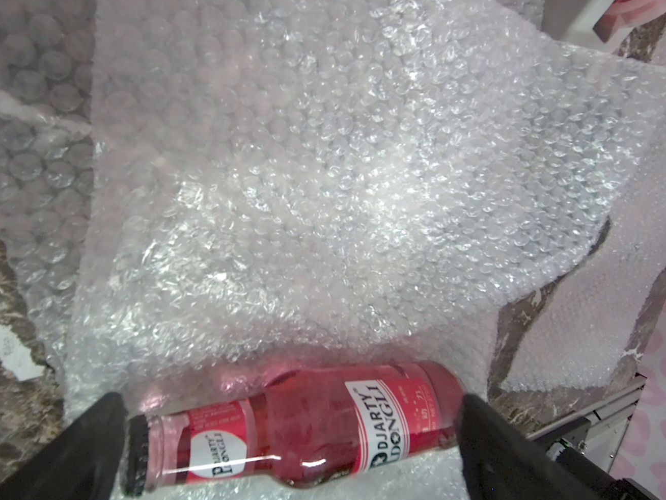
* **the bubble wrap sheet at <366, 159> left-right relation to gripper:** Right
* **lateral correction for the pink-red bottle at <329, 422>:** Right by 0.020 m
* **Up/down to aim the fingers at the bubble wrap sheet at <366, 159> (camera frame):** Up
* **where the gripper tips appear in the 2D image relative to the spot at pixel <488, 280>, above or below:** Below
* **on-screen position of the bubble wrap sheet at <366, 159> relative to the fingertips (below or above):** Above
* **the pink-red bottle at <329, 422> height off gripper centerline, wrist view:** Down by 0.076 m
